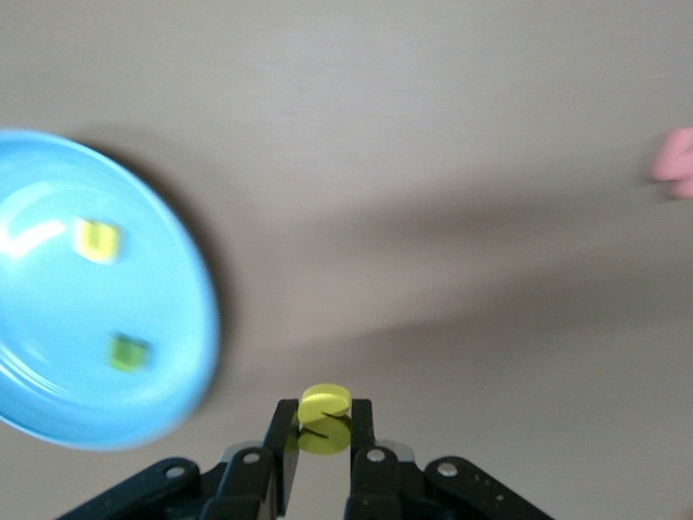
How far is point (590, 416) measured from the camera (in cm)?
24.9

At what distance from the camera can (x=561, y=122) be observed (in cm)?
20.9

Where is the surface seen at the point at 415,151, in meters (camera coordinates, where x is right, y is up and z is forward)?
(0.034, 0.060, 0.221)

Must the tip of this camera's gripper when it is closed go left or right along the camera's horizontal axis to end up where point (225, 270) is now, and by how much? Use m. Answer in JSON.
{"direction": "left", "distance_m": 0.064}

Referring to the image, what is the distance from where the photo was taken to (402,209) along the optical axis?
0.230 meters

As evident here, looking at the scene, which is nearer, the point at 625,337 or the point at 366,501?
the point at 366,501

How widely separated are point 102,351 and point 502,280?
10.02 inches

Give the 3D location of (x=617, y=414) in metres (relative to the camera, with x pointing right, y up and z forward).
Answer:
(0.159, -0.089, 0.246)

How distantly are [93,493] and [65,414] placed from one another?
82 millimetres

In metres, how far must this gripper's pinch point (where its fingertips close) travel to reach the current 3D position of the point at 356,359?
0.095

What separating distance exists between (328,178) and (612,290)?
0.167 metres

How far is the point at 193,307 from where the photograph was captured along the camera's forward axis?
0.250 m

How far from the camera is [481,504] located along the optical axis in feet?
0.312

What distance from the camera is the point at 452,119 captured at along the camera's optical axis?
215mm

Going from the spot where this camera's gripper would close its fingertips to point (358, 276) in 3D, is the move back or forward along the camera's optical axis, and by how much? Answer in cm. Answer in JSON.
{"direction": "forward", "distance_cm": 7.9}

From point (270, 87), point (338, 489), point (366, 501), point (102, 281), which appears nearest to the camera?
point (366, 501)

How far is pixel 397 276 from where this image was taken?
0.790 feet

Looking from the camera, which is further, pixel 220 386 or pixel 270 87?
pixel 220 386

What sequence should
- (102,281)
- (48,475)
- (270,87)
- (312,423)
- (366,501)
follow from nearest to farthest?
1. (366,501)
2. (312,423)
3. (270,87)
4. (102,281)
5. (48,475)

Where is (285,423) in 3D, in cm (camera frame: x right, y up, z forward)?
(-2.2, -5.3, 14.0)

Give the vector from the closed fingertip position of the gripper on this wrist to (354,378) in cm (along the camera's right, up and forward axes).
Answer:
(1.3, -0.9, 9.8)

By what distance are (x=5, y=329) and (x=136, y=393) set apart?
0.097 metres

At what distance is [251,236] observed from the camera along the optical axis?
24.4 centimetres

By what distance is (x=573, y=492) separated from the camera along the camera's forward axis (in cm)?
26.4

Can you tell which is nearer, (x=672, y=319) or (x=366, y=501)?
(x=366, y=501)

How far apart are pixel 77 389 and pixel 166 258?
4.80 inches

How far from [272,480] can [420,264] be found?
0.151 metres
